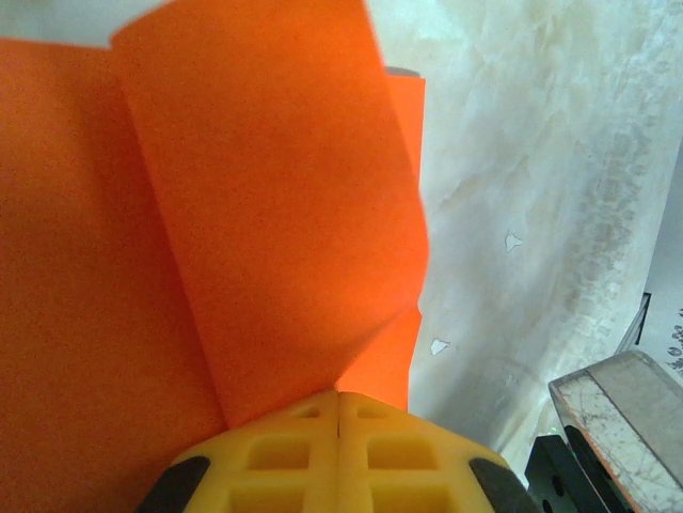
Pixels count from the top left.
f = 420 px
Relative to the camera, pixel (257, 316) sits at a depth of 7.1 centimetres.
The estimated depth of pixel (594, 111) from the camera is 19.1 centimetres.
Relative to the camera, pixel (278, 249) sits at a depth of 7.1 centimetres.
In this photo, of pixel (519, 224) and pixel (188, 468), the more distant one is pixel (519, 224).
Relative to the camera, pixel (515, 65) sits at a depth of 12.3 centimetres.
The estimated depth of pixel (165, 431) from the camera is 6.5 centimetres.
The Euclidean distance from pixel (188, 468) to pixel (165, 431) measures 0.7 centimetres.
